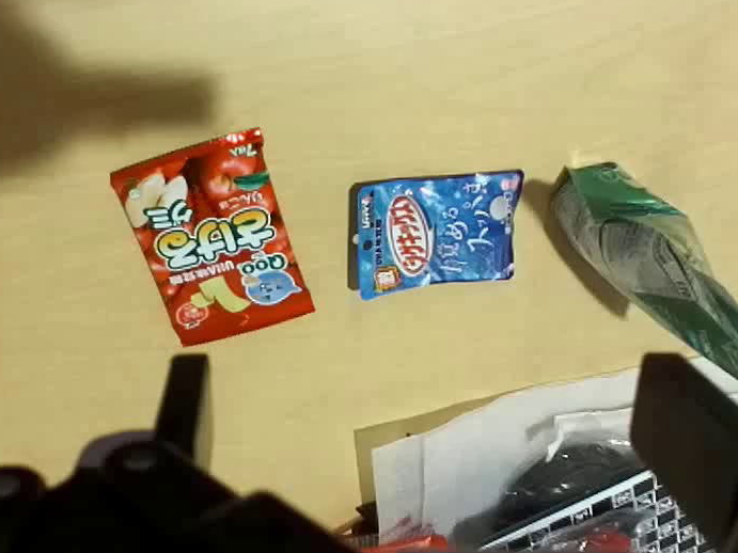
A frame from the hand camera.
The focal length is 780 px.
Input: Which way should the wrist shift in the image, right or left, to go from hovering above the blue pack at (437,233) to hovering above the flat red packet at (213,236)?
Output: Left.
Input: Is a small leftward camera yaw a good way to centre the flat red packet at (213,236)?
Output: Yes.
